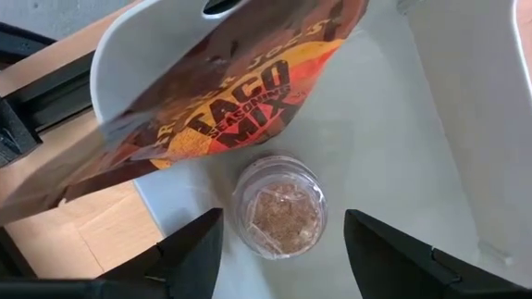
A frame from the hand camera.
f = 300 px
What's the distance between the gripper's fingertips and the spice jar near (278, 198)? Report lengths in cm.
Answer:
~1 cm
